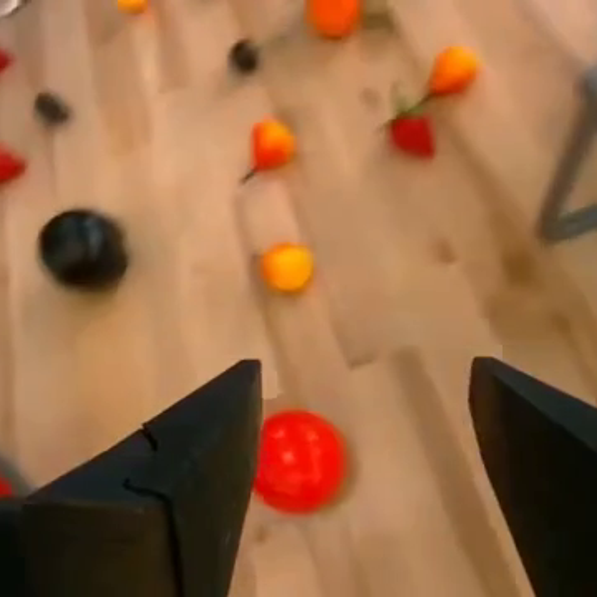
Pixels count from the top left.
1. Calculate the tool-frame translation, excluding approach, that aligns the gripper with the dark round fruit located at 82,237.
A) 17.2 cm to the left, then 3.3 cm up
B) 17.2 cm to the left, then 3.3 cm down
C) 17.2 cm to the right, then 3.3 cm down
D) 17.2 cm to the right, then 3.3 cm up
B)
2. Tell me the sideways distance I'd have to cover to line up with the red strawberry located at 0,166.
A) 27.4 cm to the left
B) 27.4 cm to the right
A)
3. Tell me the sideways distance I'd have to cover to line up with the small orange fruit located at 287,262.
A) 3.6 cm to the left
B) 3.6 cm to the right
A)
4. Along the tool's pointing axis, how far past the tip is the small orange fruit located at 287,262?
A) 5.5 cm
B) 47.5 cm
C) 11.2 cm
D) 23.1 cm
D)
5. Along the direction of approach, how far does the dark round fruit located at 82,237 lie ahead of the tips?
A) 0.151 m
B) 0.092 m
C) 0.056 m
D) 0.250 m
D)
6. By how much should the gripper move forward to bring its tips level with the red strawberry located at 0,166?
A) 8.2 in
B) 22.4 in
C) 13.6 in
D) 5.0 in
C)
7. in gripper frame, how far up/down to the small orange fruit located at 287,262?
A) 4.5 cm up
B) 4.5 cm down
B)
